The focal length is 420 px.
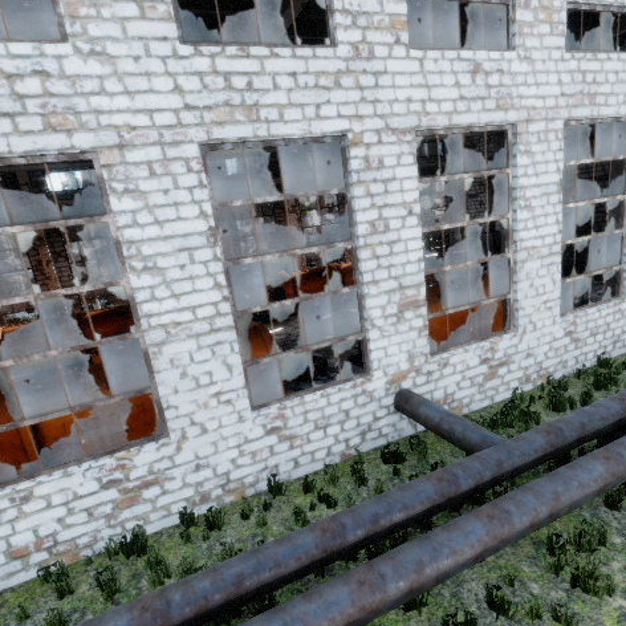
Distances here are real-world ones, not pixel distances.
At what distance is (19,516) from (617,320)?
622 inches

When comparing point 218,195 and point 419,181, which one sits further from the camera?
point 218,195

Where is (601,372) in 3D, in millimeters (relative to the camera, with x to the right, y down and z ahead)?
(7993, 1654, 11572)

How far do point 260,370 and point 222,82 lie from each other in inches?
270

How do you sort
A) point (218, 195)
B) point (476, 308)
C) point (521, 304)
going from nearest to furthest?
point (521, 304) < point (476, 308) < point (218, 195)

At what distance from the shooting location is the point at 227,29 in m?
13.3

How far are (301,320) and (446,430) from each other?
14499 millimetres

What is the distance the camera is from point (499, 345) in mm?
11054

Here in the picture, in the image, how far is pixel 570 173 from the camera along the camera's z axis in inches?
938

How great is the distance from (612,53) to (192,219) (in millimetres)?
11401

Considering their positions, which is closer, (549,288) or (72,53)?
(72,53)

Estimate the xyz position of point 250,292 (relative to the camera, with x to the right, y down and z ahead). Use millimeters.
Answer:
(-3969, -1241, 27023)

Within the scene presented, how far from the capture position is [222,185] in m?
24.5

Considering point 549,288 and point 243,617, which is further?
point 549,288

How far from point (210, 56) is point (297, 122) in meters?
1.78

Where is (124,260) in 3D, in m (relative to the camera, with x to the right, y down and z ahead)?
(-3.24, -0.88, 7.39)

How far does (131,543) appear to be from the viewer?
7.50 meters

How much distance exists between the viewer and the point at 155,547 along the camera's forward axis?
7.71 metres

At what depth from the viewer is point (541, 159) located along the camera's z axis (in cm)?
1064

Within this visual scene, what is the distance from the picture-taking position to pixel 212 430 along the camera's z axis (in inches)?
327

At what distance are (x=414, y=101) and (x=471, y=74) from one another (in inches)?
63.8

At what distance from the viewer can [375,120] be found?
8.72 metres

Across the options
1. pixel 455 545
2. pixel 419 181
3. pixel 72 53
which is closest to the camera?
pixel 455 545
